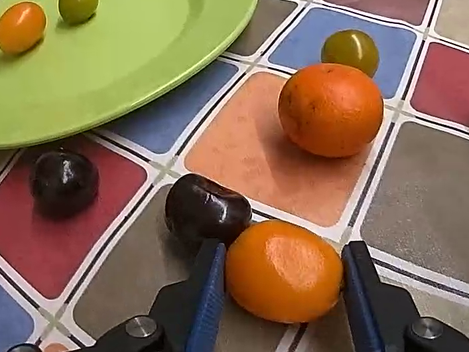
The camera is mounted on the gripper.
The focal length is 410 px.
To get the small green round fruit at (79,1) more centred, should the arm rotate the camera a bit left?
Yes.
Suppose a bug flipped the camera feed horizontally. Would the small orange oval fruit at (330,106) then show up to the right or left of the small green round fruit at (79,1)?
Left.
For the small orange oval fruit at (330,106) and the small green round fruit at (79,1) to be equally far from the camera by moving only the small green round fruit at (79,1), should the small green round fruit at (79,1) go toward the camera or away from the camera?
Toward the camera.
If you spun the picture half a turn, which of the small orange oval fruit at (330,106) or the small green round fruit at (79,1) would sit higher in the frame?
The small orange oval fruit.
